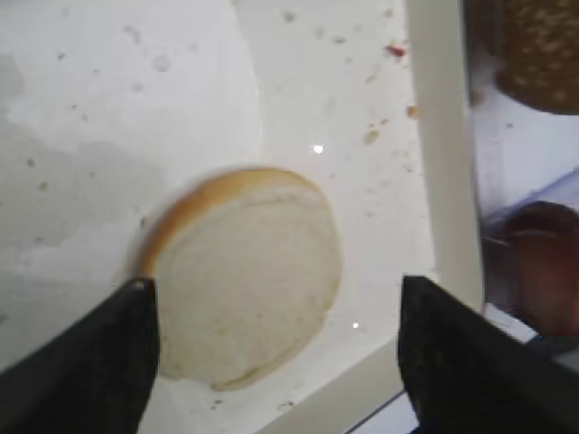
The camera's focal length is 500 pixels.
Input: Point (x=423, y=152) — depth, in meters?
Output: Approx. 0.256 m.
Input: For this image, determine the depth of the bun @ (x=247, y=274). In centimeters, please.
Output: Approx. 22.0 cm.
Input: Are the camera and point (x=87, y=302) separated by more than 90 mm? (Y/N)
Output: Y.
